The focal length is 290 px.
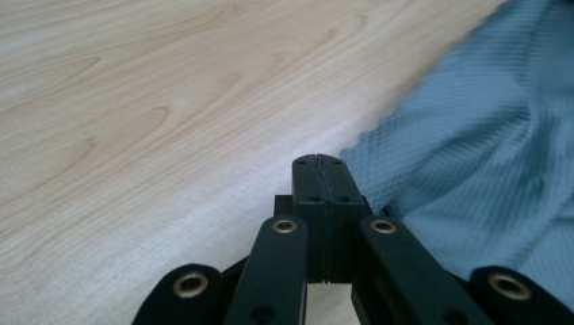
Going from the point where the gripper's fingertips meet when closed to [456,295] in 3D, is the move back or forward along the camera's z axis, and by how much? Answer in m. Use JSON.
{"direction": "back", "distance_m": 0.063}

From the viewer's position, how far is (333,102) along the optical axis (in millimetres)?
186

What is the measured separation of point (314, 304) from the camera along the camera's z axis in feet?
0.419

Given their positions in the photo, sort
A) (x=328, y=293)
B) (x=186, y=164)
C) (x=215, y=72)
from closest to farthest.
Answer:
(x=328, y=293) → (x=186, y=164) → (x=215, y=72)

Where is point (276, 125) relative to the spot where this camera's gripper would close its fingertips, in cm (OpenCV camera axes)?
(-1.6, -3.0, 6.1)

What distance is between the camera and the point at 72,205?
142 mm

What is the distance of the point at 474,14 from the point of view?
0.800 feet

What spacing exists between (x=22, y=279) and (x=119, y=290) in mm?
42

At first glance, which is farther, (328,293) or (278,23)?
(278,23)

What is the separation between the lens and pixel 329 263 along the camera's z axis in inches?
3.16

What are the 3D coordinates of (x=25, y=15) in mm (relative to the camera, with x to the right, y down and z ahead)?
(-187, -105, 208)

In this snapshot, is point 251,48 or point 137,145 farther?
point 251,48

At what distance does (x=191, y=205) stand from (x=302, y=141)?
7.0 cm

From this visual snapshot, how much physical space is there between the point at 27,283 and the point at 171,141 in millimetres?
88

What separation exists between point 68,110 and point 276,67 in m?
0.129

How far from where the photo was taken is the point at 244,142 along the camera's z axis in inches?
6.56

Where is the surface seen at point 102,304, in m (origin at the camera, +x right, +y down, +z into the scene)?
(-0.078, 0.059, 0.122)

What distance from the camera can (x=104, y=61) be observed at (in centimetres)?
19.2

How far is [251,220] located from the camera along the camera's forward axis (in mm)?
145

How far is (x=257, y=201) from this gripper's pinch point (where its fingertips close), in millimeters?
45

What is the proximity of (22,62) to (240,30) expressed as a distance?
0.141 meters

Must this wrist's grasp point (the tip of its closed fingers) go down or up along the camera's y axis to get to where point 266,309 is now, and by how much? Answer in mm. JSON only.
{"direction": "down", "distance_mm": 17}

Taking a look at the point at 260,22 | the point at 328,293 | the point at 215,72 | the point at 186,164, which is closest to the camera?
the point at 328,293

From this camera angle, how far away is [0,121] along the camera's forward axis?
0.536 feet

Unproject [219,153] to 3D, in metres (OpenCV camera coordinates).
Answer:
(-0.037, -0.005, 0.162)

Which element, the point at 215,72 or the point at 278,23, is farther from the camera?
the point at 278,23

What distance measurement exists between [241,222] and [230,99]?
79mm
